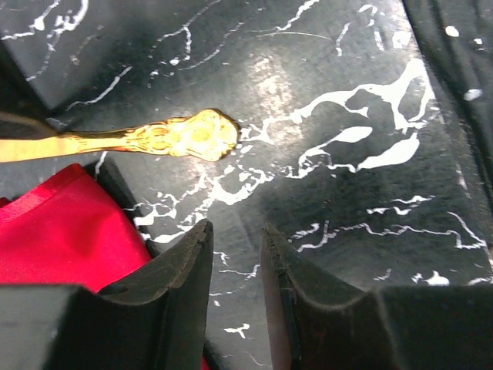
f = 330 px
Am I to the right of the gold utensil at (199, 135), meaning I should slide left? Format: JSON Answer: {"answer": true}
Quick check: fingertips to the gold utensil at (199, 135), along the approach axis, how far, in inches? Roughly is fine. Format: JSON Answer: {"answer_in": 2}
